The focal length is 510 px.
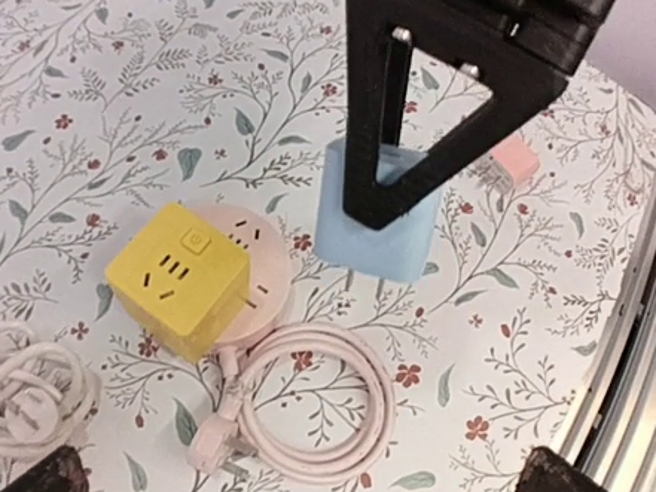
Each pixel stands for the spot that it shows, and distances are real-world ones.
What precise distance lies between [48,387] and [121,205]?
0.150m

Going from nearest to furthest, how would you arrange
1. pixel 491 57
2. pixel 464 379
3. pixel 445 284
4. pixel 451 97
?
pixel 491 57, pixel 464 379, pixel 445 284, pixel 451 97

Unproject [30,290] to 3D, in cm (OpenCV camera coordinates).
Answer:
(-21.2, 3.4, 32.0)

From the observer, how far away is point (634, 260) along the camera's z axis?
42.0cm

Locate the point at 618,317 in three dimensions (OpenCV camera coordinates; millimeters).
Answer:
(251, 64, 389)

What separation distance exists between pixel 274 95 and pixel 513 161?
219mm

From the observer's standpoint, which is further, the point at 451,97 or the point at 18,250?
the point at 451,97

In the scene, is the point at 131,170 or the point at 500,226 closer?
the point at 131,170

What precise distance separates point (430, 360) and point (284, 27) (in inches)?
14.02

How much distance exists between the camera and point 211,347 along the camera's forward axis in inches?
11.92

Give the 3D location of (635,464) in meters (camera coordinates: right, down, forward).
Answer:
(0.245, 0.174, 0.328)

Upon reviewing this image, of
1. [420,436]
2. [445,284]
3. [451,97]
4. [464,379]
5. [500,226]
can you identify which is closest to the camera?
[420,436]

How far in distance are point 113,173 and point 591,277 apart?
1.347 feet

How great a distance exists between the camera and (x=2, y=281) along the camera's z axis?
0.318m

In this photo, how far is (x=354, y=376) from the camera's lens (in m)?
0.333

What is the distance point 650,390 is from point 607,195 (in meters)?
0.195

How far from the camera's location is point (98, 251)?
0.343 meters

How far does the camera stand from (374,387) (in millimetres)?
322

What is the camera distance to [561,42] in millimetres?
115

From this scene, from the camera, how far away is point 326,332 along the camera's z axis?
1.111 feet

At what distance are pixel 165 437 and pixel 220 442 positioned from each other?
5.1 cm

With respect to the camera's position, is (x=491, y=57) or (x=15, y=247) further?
(x=15, y=247)

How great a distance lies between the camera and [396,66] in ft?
0.580
